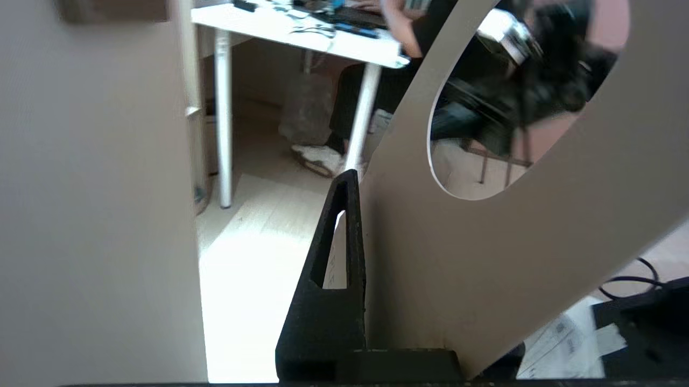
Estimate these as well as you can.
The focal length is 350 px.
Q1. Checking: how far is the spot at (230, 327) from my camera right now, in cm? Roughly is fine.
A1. 100 cm.

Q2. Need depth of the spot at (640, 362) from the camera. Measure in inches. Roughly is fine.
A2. Roughly 8 in from the viewpoint.

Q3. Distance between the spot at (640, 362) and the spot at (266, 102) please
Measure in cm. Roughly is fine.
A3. I get 221 cm.

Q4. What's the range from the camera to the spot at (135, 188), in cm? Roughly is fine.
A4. I'd estimate 33 cm.

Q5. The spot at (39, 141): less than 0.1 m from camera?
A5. no

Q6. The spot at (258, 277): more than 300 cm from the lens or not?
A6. no

